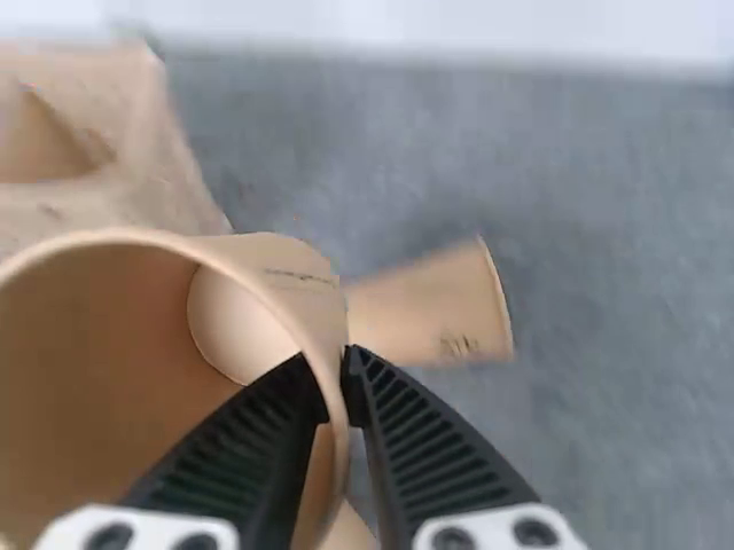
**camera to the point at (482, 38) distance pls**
Approx. 41.0 cm

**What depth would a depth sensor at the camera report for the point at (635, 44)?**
Approx. 40.3 cm

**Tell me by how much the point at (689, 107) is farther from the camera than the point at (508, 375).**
Approx. 5.0 cm

